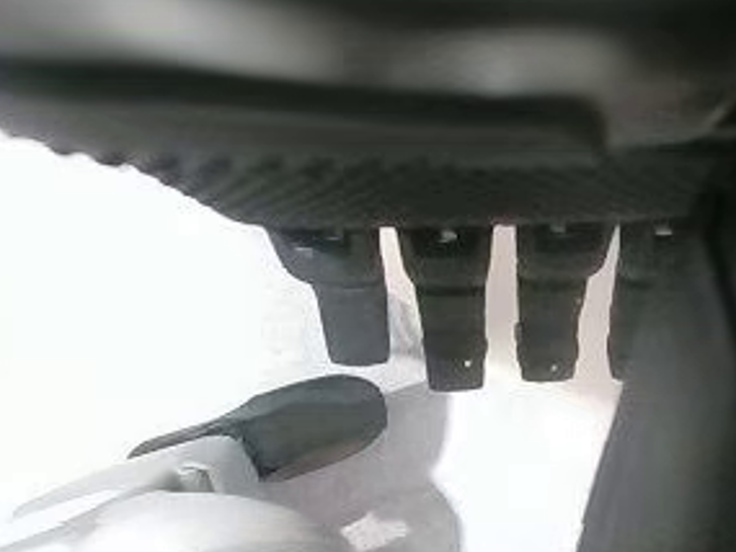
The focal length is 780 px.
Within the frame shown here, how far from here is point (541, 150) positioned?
0.222 feet

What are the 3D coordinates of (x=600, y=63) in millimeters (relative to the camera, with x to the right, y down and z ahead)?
(17, -15, 58)

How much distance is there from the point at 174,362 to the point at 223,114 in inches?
24.32

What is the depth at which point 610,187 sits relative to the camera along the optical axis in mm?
72

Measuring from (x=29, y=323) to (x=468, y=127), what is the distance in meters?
0.642

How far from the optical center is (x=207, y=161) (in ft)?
0.256

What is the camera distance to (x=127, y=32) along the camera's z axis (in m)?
0.063

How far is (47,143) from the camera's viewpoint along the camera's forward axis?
0.077 metres

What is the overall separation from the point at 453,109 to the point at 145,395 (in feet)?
2.051

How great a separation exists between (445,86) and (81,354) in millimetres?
633

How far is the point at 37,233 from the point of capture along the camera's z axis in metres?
0.670

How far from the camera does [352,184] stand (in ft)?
0.267

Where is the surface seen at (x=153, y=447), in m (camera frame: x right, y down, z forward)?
(-0.154, 0.128, 0.608)

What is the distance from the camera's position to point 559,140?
2.58 inches

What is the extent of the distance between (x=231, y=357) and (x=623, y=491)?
0.638 m

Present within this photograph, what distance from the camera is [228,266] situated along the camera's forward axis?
70.2 centimetres

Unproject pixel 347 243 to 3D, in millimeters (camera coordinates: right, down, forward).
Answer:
(-3, -4, 118)

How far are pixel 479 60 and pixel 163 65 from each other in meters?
0.023
